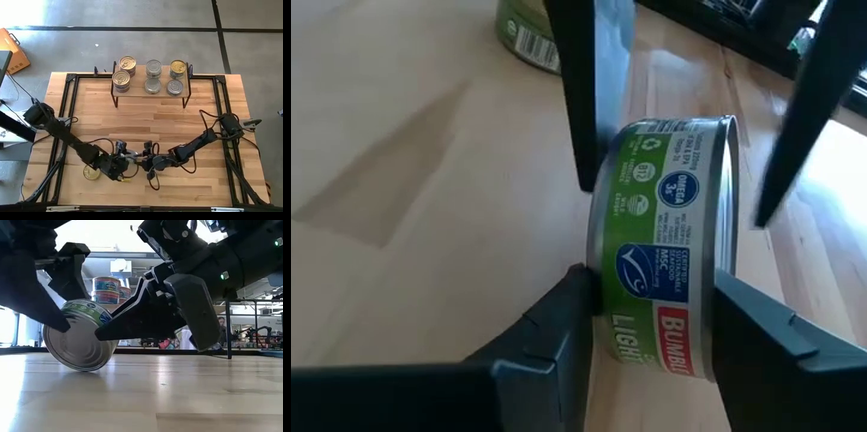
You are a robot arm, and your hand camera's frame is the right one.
Operator: Gripper needs to face the green-labelled tin at (667,261). What's the shift across and up/down?
Robot: right 1 millimetre; up 13 millimetres
